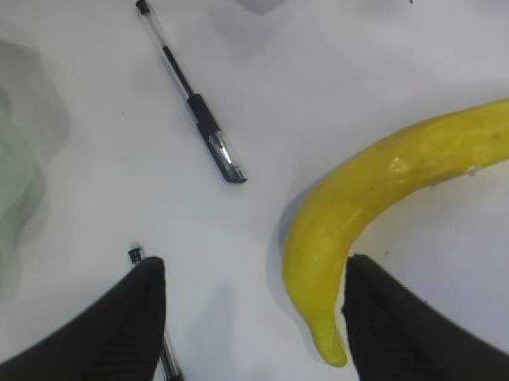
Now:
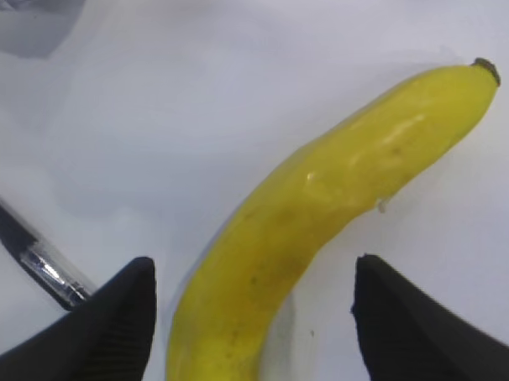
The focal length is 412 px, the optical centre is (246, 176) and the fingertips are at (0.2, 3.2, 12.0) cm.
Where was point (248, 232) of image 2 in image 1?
[376, 158]
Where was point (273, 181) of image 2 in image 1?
[402, 134]
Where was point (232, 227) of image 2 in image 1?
[365, 153]
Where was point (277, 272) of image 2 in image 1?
[388, 189]
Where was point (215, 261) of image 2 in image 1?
[348, 169]
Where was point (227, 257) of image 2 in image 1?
[357, 169]
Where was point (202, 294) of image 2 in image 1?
[334, 183]
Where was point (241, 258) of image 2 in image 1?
[367, 172]
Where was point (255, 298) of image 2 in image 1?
[368, 200]
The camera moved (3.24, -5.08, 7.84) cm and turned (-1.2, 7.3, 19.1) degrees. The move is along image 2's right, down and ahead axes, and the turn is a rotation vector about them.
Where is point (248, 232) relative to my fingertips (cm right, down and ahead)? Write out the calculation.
In image 1: (376, 158)
Lens distortion: small
Corrected for the turn = (376, 158) rotated by (1.2, -7.3, -19.1) degrees = (307, 118)
Disparity in y = 118 - 232 = -114 px
Pixels from centre = 118 - 176 = -58 px
Depth = (focal length * move down - pixels from centre * move ahead) / disparity = (412 * (-5.08) - (-58) * 7.84) / (-114) = (-2092.96 - (-454.72)) / (-114) = -1638.24 / (-114) = 14.4 cm
Right of the camera = (x - centre x) * depth / focal length = (248 - 246) * 14.4 / 412 = 0.1 cm
Down from the camera = (y - centre y) * depth / focal length = (232 - 176) * 14.4 / 412 = 2.0 cm
Offset = (right, down, depth) - fingertips = (0.1, 2.0, 14.4) - (0.2, 3.2, 12.0) = (-0.1, -1.2, 2.4) cm
Is that point where the fingertips would close? no
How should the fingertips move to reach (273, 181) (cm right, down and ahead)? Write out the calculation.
In image 1: (402, 134)
Lens distortion: small
Corrected for the turn = (402, 134) rotated by (1.2, -7.3, -19.1) degrees = (323, 88)
Disparity in y = 88 - 181 = -93 px
Pixels from centre = 88 - 176 = -88 px
Depth = (focal length * move down - pixels from centre * move ahead) / disparity = (412 * (-5.08) - (-88) * 7.84) / (-93) = (-2092.96 - (-689.92)) / (-93) = -1403.04 / (-93) = 15.1 cm
Right of the camera = (x - centre x) * depth / focal length = (273 - 246) * 15.1 / 412 = 1.0 cm
Down from the camera = (y - centre y) * depth / focal length = (181 - 176) * 15.1 / 412 = 0.2 cm
Offset = (right, down, depth) - fingertips = (1.0, 0.2, 15.1) - (0.2, 3.2, 12.0) = (0.8, -3.0, 3.1) cm
Is that point where the fingertips would close? no
